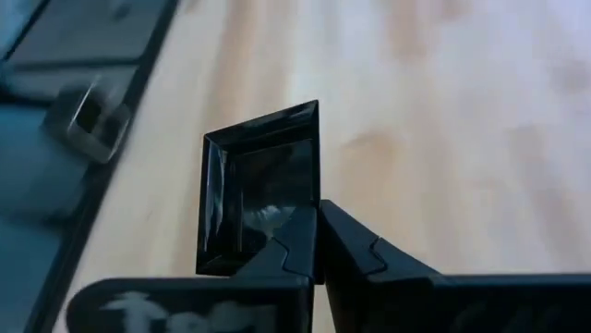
Is the camera more than 100 mm away from the spot at pixel (236, 30)?
yes
Verify: the spot at pixel (317, 95) has smaller depth from the camera than the spot at pixel (448, 166).
no
The spot at pixel (36, 257) is it farther from camera than the spot at pixel (273, 165)?
yes
So how far away from us is the spot at pixel (259, 244) in this picture? Reply in plain English.
Seen from the camera, the spot at pixel (259, 244) lies at a depth of 127 mm.
How far off is the spot at pixel (218, 251) from whoever took this picture? Reply in plain English.
The camera is separated from the spot at pixel (218, 251) by 130 mm.
